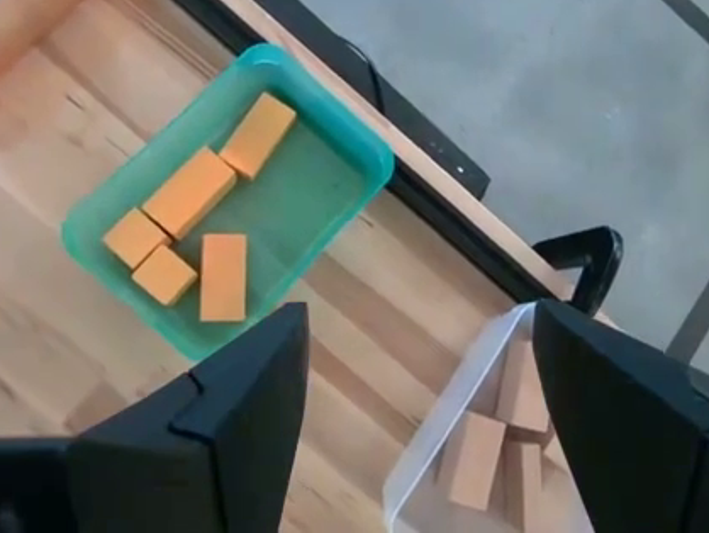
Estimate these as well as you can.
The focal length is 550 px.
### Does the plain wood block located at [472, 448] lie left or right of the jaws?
The plain wood block located at [472, 448]? right.

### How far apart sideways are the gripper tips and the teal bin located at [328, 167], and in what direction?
Roughly 4.8 cm left.

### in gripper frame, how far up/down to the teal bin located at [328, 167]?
It's 5.1 cm down in the gripper's frame.

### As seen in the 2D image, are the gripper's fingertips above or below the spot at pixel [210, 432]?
The gripper's fingertips appear above the spot at pixel [210, 432] in the 2D image.

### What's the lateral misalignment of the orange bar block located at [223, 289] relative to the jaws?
Looks like 11.8 cm left.

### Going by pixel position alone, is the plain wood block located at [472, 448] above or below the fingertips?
The plain wood block located at [472, 448] appears below the fingertips in the photo.

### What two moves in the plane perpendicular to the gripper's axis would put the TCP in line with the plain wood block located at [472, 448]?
You'd move 5.8 cm right and 22.8 cm down.

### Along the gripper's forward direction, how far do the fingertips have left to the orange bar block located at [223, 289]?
25.1 cm forward.

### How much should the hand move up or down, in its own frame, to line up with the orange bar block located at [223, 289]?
Go 12.0 cm down.

